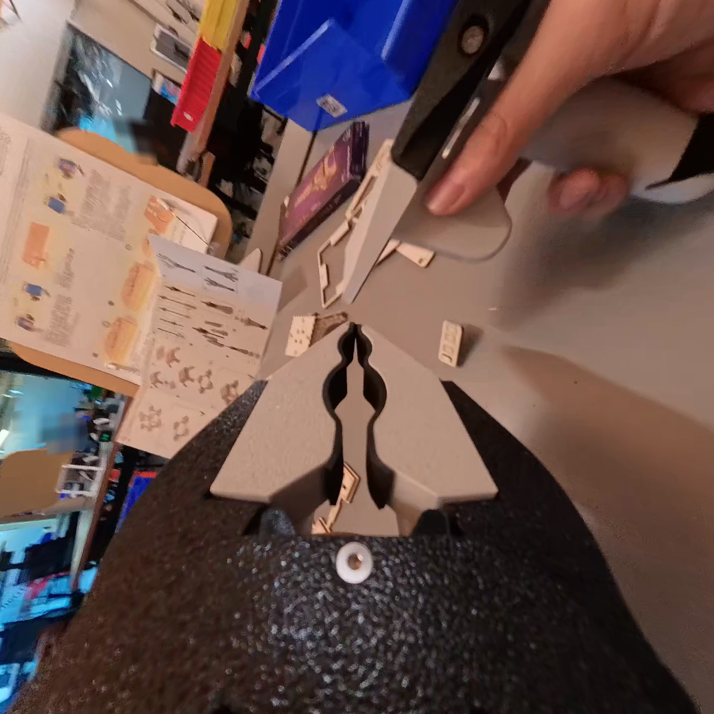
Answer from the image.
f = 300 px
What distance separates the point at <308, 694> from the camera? The depth is 3.8 centimeters.
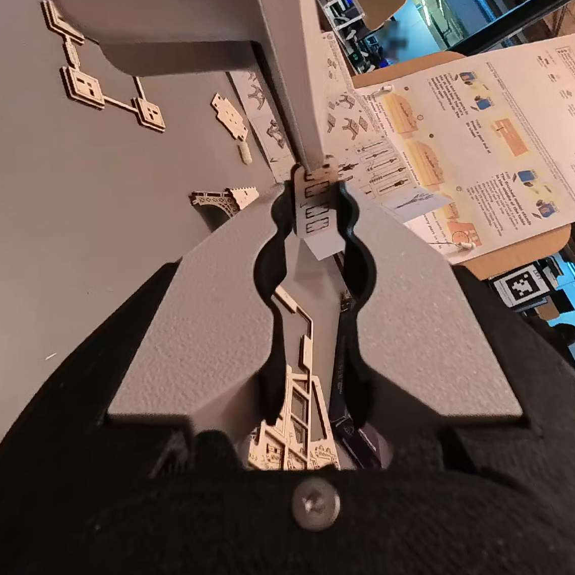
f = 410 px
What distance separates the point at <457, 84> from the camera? The depth is 54.0 centimeters.
